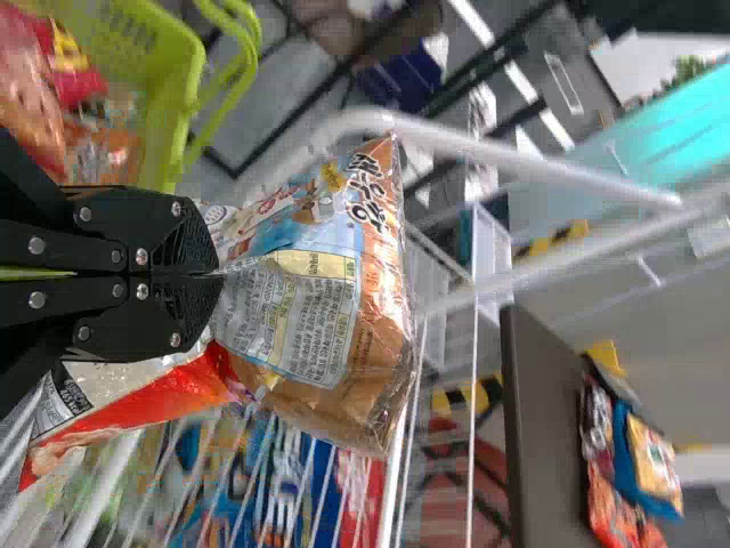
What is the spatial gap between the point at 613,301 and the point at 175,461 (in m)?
1.514

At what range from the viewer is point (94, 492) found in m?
0.280

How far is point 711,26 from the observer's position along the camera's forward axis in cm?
144.1

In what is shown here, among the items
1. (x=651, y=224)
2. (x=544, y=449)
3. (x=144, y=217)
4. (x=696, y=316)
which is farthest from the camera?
(x=696, y=316)

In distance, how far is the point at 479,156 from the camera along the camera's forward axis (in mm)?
377

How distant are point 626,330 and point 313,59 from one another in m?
1.959

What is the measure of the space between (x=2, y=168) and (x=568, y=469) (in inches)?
48.17

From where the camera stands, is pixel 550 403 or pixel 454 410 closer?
pixel 550 403

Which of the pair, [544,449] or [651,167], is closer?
[544,449]

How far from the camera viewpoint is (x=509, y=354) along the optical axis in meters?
1.115

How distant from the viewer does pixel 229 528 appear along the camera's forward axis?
410 millimetres

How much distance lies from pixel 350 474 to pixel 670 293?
142.6 cm

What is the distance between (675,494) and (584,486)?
30.6 cm

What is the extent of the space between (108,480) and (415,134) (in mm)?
333

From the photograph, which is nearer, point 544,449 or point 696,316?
point 544,449

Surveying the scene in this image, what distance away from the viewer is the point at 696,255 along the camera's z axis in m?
1.437

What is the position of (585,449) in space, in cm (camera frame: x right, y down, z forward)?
(55.4, 45.8, 114.7)

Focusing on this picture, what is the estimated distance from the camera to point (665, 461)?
1185mm

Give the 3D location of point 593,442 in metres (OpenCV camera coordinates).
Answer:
(0.580, 0.444, 1.157)

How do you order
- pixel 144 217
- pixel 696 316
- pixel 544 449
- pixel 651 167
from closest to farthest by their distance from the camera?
pixel 144 217, pixel 544 449, pixel 696 316, pixel 651 167

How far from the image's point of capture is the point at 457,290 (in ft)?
1.731

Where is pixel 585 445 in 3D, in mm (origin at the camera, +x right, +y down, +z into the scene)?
(556, 451, 1151)

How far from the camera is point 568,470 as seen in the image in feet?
3.488
